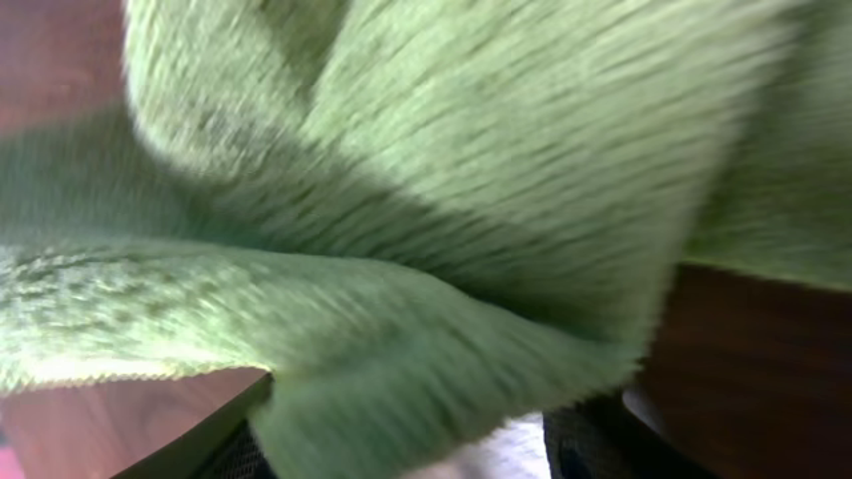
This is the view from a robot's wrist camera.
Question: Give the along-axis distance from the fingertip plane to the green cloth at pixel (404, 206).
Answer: I'd say 0.023 m.

